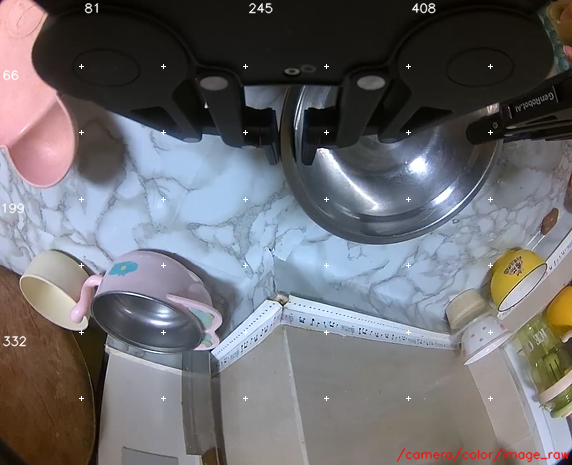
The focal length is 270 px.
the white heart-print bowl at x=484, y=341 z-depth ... 33.3 cm.
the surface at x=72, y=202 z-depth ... 20.8 cm.
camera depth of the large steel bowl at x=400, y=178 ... 19.7 cm.
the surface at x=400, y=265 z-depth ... 33.3 cm.
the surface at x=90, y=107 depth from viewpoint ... 15.9 cm.
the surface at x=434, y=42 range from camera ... 3.8 cm.
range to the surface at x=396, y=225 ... 19.3 cm.
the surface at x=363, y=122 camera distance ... 7.7 cm.
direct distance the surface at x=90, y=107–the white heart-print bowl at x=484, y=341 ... 60.8 cm.
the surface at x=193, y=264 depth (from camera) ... 28.0 cm.
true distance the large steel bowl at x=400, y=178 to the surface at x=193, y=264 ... 22.7 cm.
